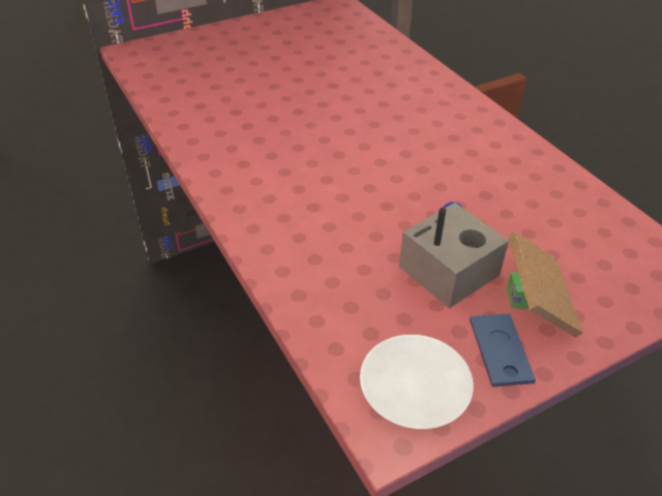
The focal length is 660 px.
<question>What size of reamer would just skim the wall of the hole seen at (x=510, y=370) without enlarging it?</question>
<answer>20 millimetres</answer>
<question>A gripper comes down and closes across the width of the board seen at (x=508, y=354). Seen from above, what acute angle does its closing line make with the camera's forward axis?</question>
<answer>84°</answer>
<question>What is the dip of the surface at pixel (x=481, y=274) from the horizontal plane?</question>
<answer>90°</answer>
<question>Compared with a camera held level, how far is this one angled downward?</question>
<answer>44°</answer>
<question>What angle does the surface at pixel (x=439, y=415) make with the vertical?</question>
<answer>67°</answer>
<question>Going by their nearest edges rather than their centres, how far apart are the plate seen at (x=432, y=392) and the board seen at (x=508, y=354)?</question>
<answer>27 millimetres</answer>
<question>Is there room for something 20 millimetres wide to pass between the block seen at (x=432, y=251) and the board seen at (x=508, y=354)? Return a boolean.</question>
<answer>True</answer>
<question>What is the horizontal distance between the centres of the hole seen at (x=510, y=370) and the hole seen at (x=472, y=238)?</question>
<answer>196 millimetres</answer>
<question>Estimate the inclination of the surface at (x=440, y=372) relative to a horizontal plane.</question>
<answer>1°</answer>
